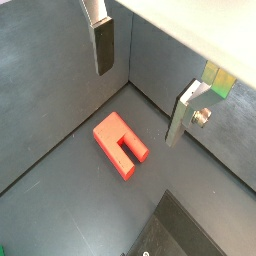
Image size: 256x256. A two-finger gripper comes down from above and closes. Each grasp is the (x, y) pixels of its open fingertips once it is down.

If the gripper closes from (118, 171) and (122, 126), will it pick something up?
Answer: No

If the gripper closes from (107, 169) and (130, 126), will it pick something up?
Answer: Yes

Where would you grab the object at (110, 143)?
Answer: [[103, 162], [134, 131]]

